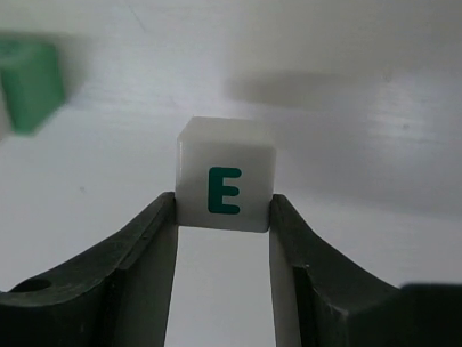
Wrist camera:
Robot, how far forward along the approach axis is the teal-green cube at pixel x=29, y=69 from your fingertips? (Unit: centimeters) Round it. Don't use digits. Answer: five centimetres
Check whether the end effector's approach axis comes within 3.1 centimetres of the teal-green cube at pixel x=29, y=69. Yes or no? Answer: no
Report the depth value at the white cube at pixel x=226, y=155. (Unit: centimeters) Round it. Don't use digits. Answer: thirteen centimetres
